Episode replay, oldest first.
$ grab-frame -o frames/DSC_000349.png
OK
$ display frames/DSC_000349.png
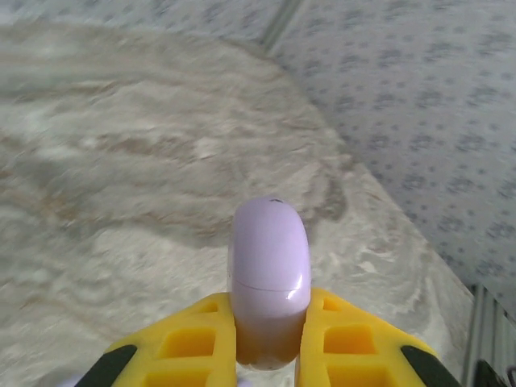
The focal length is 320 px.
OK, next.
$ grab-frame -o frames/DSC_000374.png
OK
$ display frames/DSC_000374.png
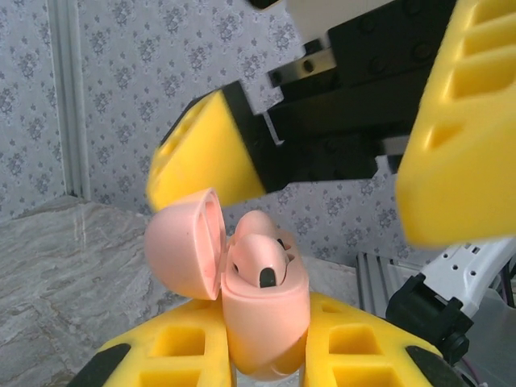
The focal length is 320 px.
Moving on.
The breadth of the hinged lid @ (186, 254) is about 20 mm.
